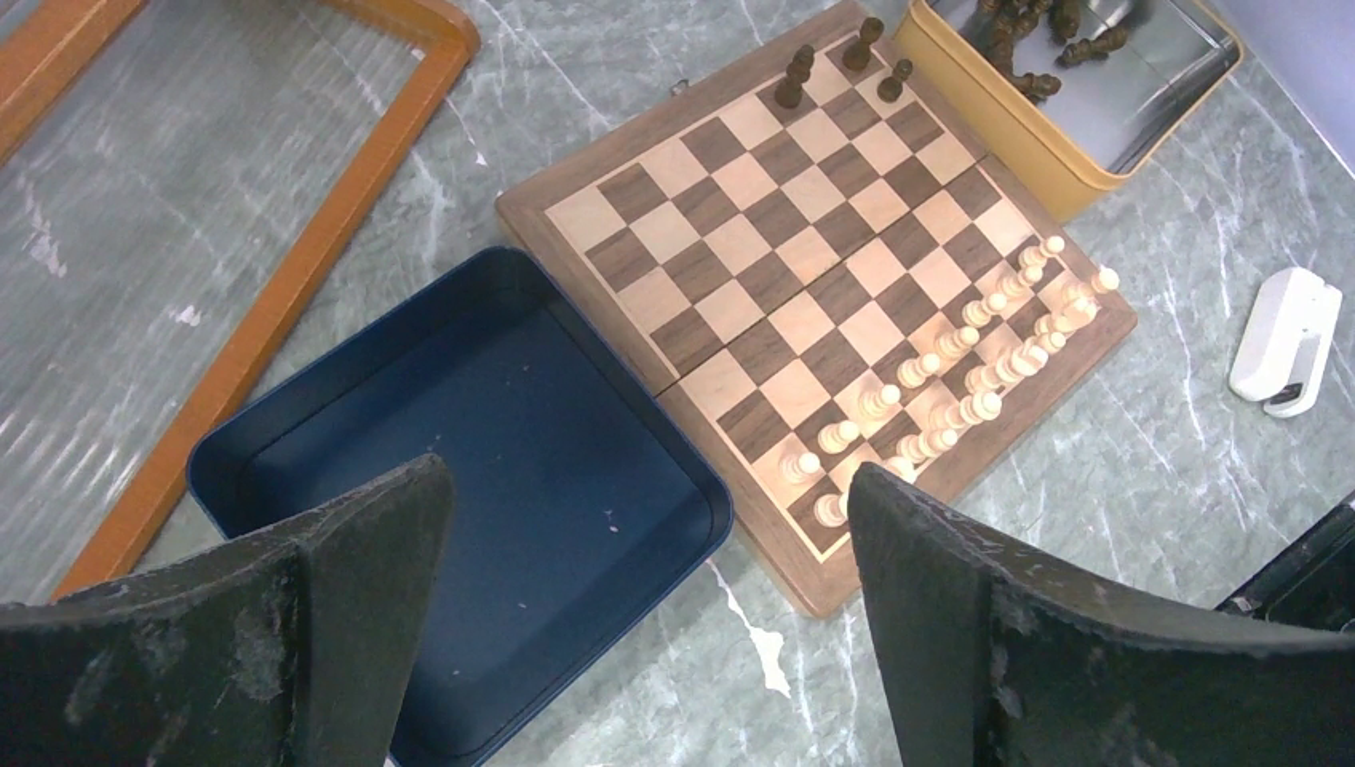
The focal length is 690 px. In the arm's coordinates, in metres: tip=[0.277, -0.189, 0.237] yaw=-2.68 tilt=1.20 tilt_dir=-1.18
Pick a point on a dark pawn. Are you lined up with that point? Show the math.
Dark pawn: at (863, 48)
Where the gripper would land if lowered straight down: (591, 549)
Gap right in the picture ≈ 0.158 m
Gap up in the picture ≈ 0.313 m
Picture right, in the arm's axes = (cos(yaw), sin(yaw)) = (cos(-2.68), sin(-2.68)) = (-0.895, -0.445)
Picture up, in the arm's axes = (-sin(yaw), cos(yaw)) = (0.445, -0.895)
Move = gap right · picture right + gap up · picture up = 0.158 · (-0.895, -0.445) + 0.313 · (0.445, -0.895) = (-0.002, -0.350) m
Target = tip + move = (0.277, -0.189) + (-0.002, -0.350) = (0.275, -0.539) m
Distance to move = √((-0.002)² + (-0.350)²) = 0.350 m
Lined up (within 0.02 m)? 0.350 ≥ 0.02, so no
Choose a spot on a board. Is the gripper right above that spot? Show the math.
Board: at (774, 240)
Where the gripper would land if lowered straight down: (591, 549)
Gap right in the picture ≈ 0.098 m
Gap up in the picture ≈ 0.177 m
Picture right, in the arm's axes = (cos(yaw), sin(yaw)) = (cos(-2.68), sin(-2.68)) = (-0.895, -0.445)
Picture up, in the arm's axes = (-sin(yaw), cos(yaw)) = (0.445, -0.895)
Move = gap right · picture right + gap up · picture up = 0.098 · (-0.895, -0.445) + 0.177 · (0.445, -0.895) = (-0.009, -0.202) m
Target = tip + move = (0.277, -0.189) + (-0.009, -0.202) = (0.268, -0.391) m
Distance to move = √((-0.009)² + (-0.202)²) = 0.202 m
Lined up (within 0.02 m)? 0.202 ≥ 0.02, so no
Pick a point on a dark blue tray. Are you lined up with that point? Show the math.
Dark blue tray: at (481, 379)
Where the gripper would land if lowered straight down: (591, 549)
Gap right in the picture ≈ -0.064 m
Gap up in the picture ≈ 0.090 m
Picture right, in the arm's axes = (cos(yaw), sin(yaw)) = (cos(-2.68), sin(-2.68)) = (-0.895, -0.445)
Picture up, in the arm's axes = (-sin(yaw), cos(yaw)) = (0.445, -0.895)
Move = gap right · picture right + gap up · picture up = -0.064 · (-0.895, -0.445) + 0.090 · (0.445, -0.895) = (0.097, -0.052) m
Target = tip + move = (0.277, -0.189) + (0.097, -0.052) = (0.374, -0.241) m
Distance to move = √(0.097² + (-0.052)²) = 0.110 m
Lined up (within 0.02 m)? 0.110 ≥ 0.02, so no
